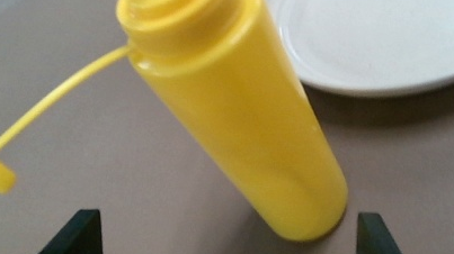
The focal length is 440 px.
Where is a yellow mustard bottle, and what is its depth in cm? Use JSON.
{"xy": [205, 45], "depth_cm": 12.2}
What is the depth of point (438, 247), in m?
0.20
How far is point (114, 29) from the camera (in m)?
0.42
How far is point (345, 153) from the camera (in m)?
0.24
